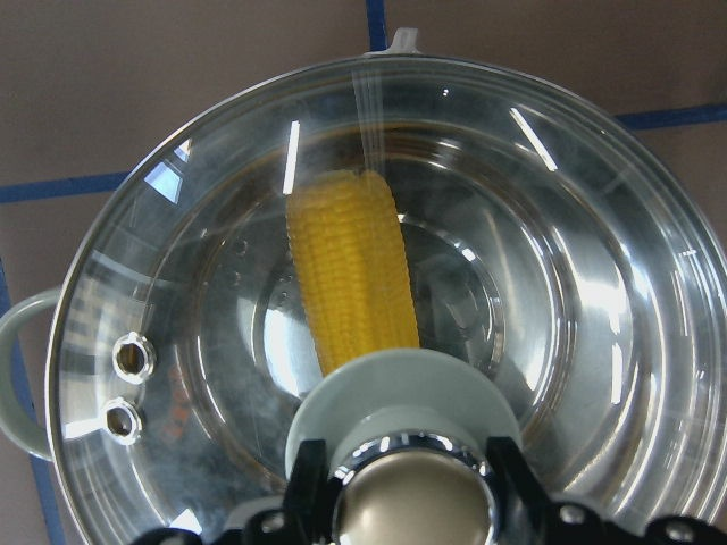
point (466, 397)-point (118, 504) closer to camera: Point (466, 397).
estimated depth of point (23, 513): 33.4 cm.
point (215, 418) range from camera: 24.4 cm.
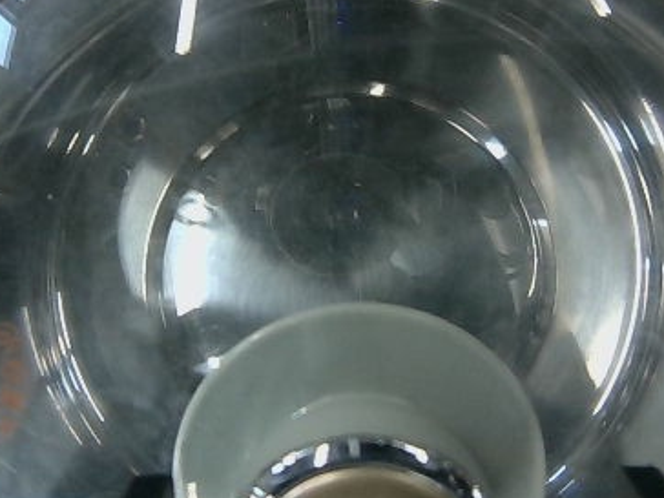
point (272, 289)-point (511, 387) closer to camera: Point (511, 387).
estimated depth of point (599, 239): 23.8 cm.
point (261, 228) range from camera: 25.1 cm.
